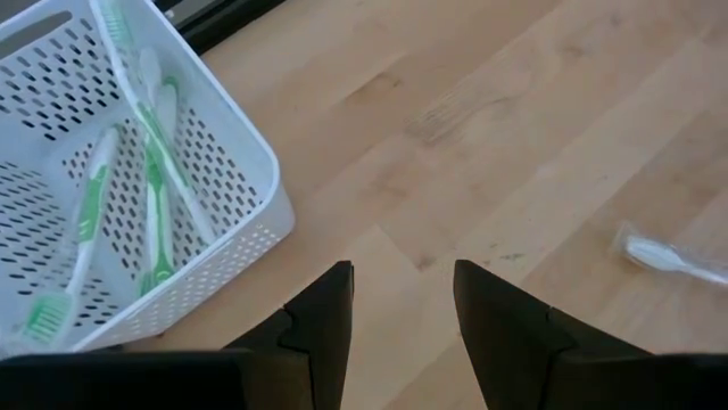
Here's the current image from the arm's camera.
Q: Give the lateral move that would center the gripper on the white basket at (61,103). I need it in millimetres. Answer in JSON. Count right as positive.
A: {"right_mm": -228}
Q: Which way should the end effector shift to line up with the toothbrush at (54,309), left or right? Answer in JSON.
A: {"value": "left"}
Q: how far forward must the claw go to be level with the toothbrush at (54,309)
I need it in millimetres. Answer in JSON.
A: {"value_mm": 47}
